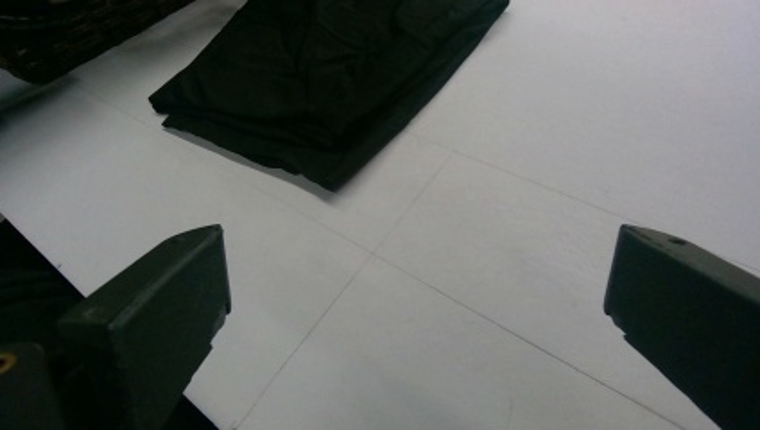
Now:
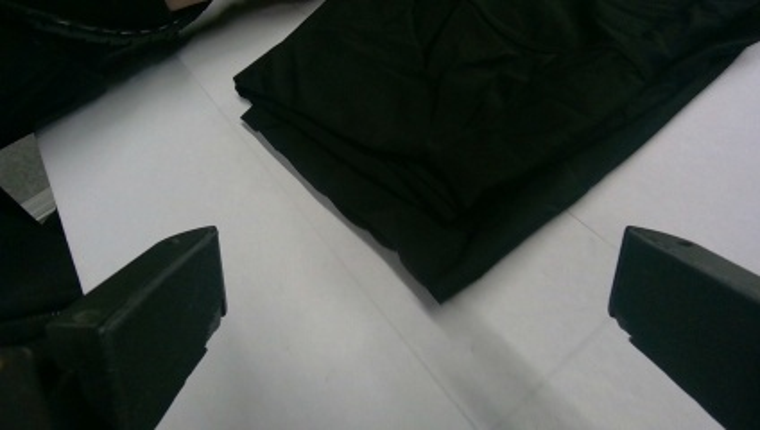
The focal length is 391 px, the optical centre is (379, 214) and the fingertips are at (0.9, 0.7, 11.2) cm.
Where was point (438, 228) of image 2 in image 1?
[323, 153]
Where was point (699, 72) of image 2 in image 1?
[462, 45]
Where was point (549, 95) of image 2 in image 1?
[377, 68]
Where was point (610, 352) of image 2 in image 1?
[437, 191]
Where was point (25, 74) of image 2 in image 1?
out of view
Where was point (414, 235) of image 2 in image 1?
[309, 160]
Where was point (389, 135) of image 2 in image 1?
[279, 109]
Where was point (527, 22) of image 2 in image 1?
[358, 33]
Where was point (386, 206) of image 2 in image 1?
[286, 149]
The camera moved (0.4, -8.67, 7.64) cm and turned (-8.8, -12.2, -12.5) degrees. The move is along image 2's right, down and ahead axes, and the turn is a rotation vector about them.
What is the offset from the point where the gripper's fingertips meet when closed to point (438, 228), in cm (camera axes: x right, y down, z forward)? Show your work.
In image 1: (323, 153)
Lens distortion: small
Without the rotation = (323, 153) rotated by (8.8, 12.2, 12.5) degrees = (427, 88)
Parallax in y = 88 - 228 = -140 px
Pixels from centre = 88 - 214 = -126 px
Depth = (focal length * move down - pixels from centre * move ahead) / parallax = (391 * (-8.67) - (-126) * 7.64) / (-140) = (-3389.97 - (-962.64)) / (-140) = -2427.33 / (-140) = 17.3 cm
Right of the camera = (x - centre x) * depth / focal length = (438 - 379) * 17.3 / 391 = 2.6 cm
Down from the camera = (y - centre y) * depth / focal length = (228 - 214) * 17.3 / 391 = 0.6 cm
From the fingertips = (right, down, depth) - fingertips = (2.6, 0.6, 17.3) - (0.9, 0.7, 11.2) = (1.7, -0.1, 6.1) cm
Between the fingers? no
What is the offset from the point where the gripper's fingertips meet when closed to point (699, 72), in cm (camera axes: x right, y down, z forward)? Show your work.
In image 1: (462, 45)
Lens distortion: small
Without the rotation = (462, 45) rotated by (8.8, 12.2, 12.5) degrees = (615, -14)
Parallax in y = -14 - 72 = -86 px
Pixels from centre = -14 - 214 = -228 px
Depth = (focal length * move down - pixels from centre * move ahead) / parallax = (391 * (-8.67) - (-228) * 7.64) / (-86) = (-3389.97 - (-1741.92)) / (-86) = -1648.05 / (-86) = 19.2 cm
Right of the camera: about 15.9 cm
Down from the camera: about -7.1 cm
From the fingertips = (right, down, depth) - fingertips = (15.9, -7.1, 19.2) - (0.9, 0.7, 11.2) = (15.0, -7.8, 8.0) cm
Between the fingers? no
